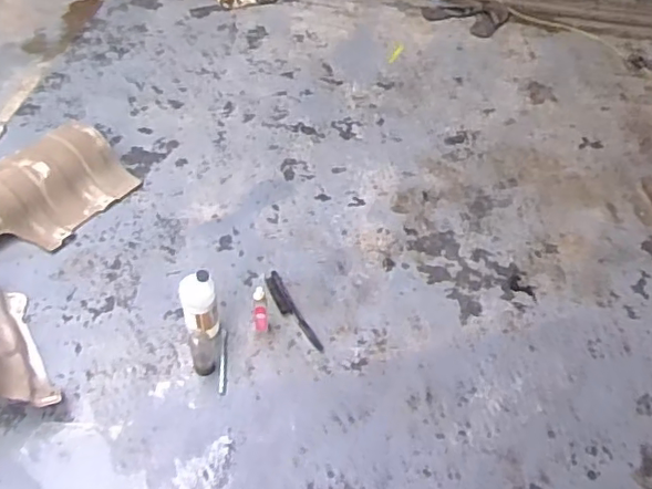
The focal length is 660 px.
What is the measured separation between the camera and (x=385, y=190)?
201.1cm

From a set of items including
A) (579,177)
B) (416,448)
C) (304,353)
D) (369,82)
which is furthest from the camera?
(369,82)

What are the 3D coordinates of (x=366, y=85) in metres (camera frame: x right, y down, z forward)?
(0.144, -0.561, 2.347)

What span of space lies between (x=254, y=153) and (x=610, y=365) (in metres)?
1.20

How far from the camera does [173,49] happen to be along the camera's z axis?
8.085 ft

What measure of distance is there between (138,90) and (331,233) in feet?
3.04

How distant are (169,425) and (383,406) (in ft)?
1.60

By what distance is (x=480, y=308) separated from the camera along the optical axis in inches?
68.25

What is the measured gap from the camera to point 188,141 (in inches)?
83.64

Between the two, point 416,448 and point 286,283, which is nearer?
point 416,448

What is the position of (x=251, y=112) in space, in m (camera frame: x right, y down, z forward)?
(-0.252, -0.449, 2.250)

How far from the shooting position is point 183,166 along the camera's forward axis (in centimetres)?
205.2

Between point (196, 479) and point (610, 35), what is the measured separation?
7.214 ft

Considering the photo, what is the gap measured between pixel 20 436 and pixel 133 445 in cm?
25.3

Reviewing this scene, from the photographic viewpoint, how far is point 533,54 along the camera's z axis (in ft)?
8.07

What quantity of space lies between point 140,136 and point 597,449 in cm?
159.8

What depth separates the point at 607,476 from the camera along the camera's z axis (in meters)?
1.45

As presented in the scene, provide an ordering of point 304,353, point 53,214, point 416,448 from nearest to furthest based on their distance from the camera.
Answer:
1. point 416,448
2. point 304,353
3. point 53,214

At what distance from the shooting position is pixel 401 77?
93.48 inches

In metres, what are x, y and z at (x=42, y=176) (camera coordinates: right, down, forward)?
(-0.793, -0.191, 1.847)

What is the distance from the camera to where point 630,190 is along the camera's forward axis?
201.5 cm

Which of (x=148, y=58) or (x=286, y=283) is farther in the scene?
(x=148, y=58)
